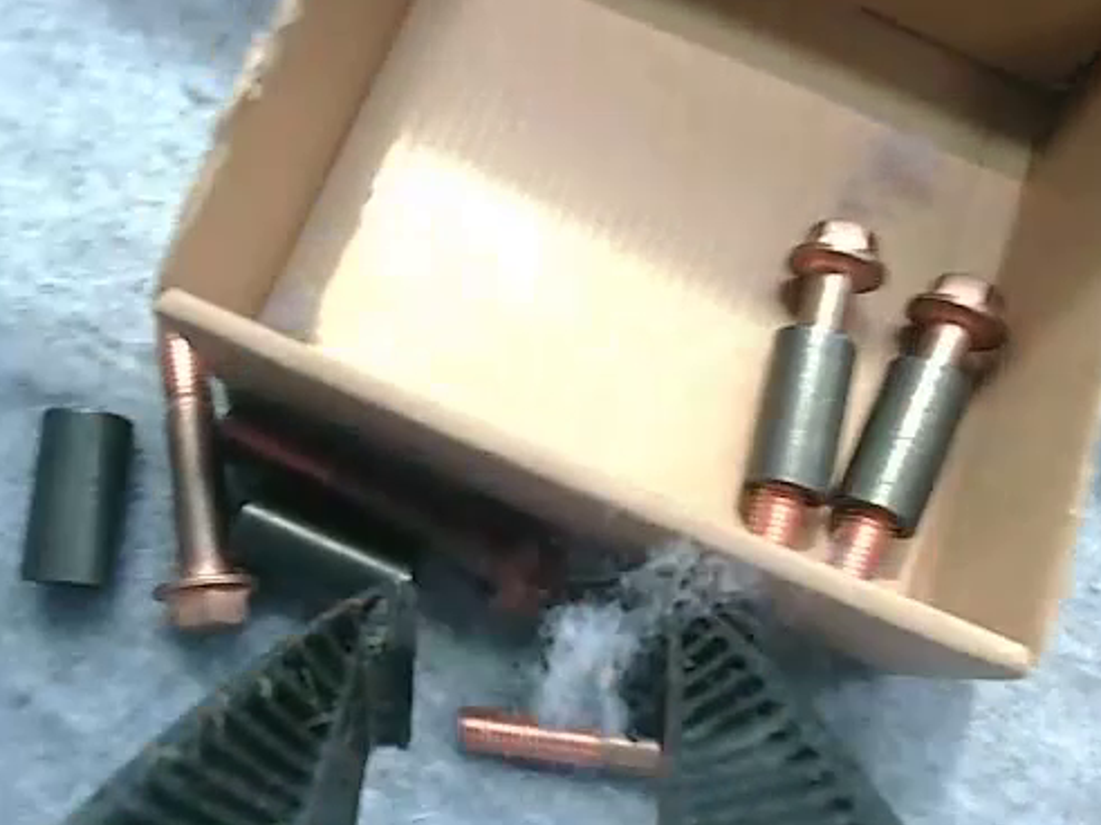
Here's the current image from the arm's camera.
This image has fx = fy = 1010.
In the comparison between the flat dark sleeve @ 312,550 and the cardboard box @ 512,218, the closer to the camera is the flat dark sleeve.
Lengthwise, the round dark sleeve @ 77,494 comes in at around 3 centimeters.
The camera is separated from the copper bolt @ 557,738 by 20 centimeters.
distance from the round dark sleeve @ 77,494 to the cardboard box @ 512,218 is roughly 11 centimeters
